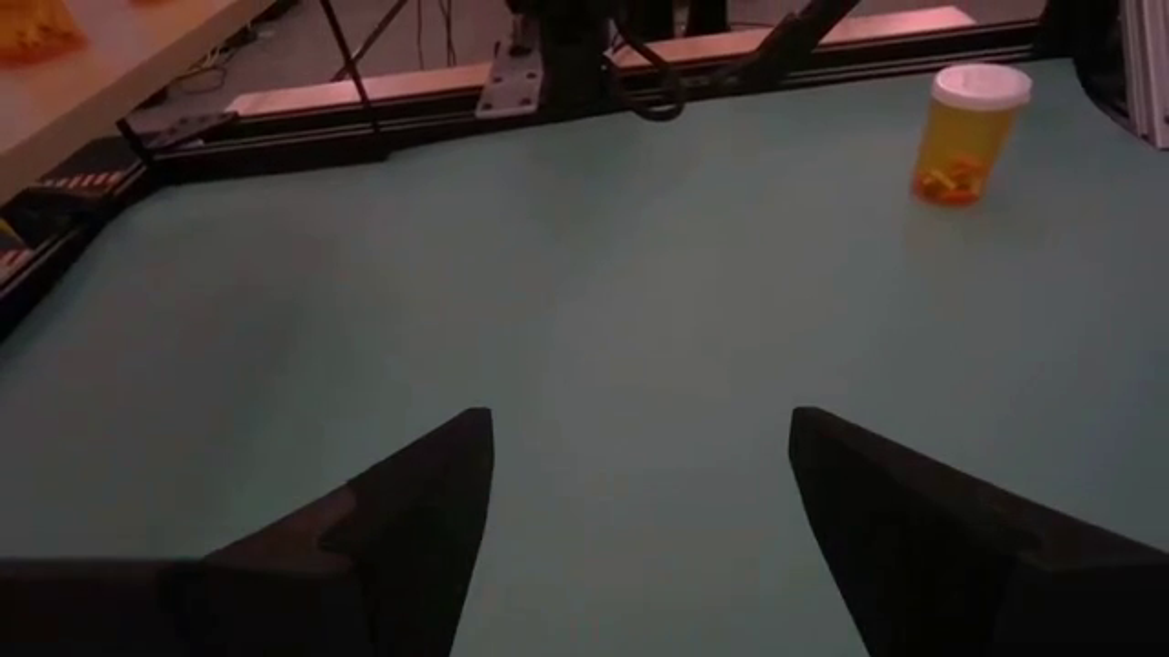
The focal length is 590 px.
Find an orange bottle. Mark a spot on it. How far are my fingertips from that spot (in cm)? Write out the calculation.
Where the fingertips would meet: at (644, 437), depth ≈ 11.0 cm
Orange bottle: at (967, 135), depth ≈ 31.5 cm
Ahead = object depth - fingertip depth = 31.5 - 11.0 = 20.5 cm
Right of the fingertips ≈ 19.3 cm
Down from the fingertips ≈ -12.6 cm
Straight-line distance = sqrt(ahead^2 + right^2 + down^2) = sqrt(20.5^2 + 19.3^2 + (-12.6)^2) = 30.8 cm
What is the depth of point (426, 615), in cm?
7.6
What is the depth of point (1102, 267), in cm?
29.2
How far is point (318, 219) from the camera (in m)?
0.427
